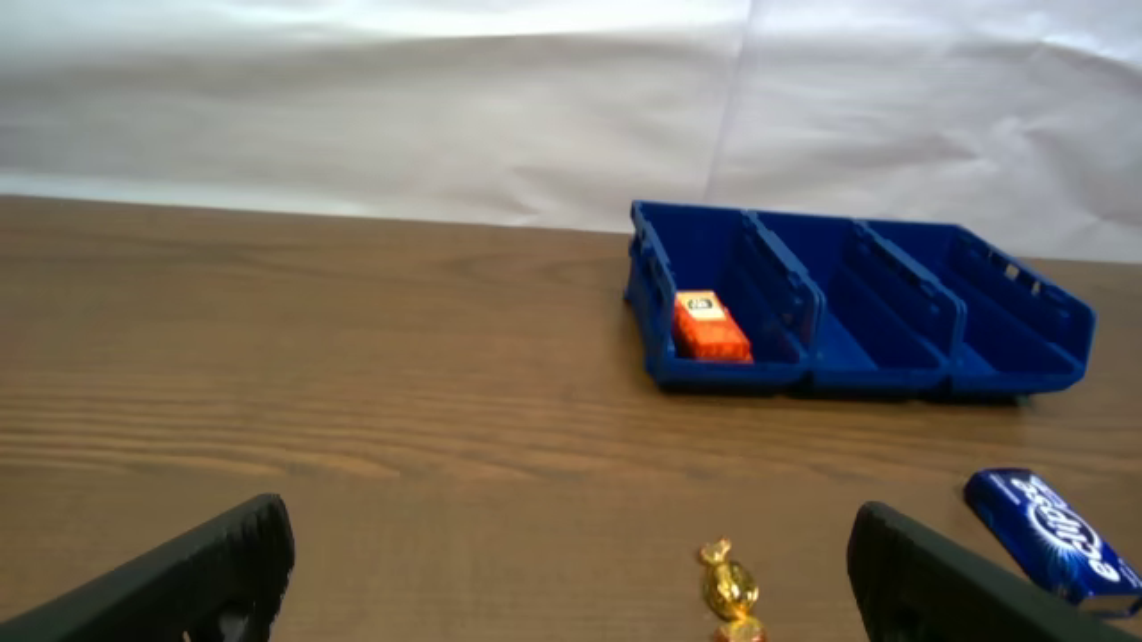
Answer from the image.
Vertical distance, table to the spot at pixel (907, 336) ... 4.1 cm.
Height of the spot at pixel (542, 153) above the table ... 8.0 cm.
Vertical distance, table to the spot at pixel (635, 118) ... 12.2 cm.
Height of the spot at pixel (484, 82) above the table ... 14.2 cm.
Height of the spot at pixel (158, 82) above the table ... 11.9 cm.
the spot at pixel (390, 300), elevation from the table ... 0.0 cm.
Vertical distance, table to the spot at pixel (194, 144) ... 6.4 cm.
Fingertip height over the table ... 16.5 cm.
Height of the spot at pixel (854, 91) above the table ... 16.4 cm.
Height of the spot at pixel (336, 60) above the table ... 15.1 cm.
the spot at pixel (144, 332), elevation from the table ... 0.0 cm.
